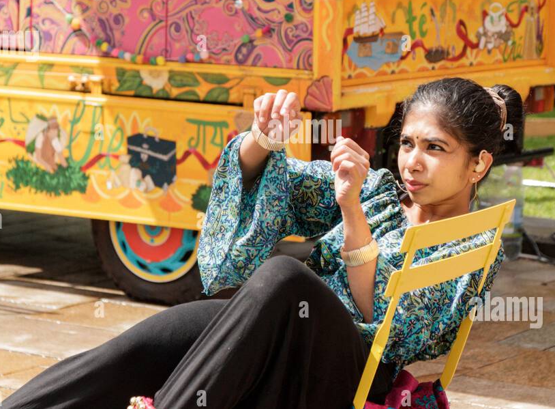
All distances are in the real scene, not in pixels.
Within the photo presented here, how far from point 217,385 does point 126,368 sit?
0.25 meters

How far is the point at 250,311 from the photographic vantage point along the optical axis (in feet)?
9.36

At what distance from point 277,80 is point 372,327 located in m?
2.43

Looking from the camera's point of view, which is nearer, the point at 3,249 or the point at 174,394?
the point at 174,394

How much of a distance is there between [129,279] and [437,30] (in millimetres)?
1633

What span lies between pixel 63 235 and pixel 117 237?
1258 millimetres

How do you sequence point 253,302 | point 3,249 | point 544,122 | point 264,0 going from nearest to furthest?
point 253,302, point 264,0, point 3,249, point 544,122

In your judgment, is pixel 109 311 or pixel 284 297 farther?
pixel 109 311

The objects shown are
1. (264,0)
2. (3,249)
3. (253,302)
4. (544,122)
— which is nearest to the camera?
(253,302)

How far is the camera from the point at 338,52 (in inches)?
211

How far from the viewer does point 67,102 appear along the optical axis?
583 centimetres

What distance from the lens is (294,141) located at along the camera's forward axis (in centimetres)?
541

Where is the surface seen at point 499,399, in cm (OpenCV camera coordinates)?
(71, 62, 467)

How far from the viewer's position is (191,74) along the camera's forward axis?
5.60 metres

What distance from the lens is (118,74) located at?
576cm

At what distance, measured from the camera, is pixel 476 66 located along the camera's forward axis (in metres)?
6.35

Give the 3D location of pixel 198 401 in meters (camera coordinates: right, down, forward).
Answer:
(-0.15, 0.38, 2.84)

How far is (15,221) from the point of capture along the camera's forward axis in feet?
24.2

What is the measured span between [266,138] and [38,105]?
2.86 m

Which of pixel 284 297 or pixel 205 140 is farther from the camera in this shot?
pixel 205 140

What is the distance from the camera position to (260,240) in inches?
129

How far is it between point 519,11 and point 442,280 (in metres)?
3.80

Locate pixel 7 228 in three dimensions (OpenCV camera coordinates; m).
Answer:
(-1.33, 0.12, 7.21)
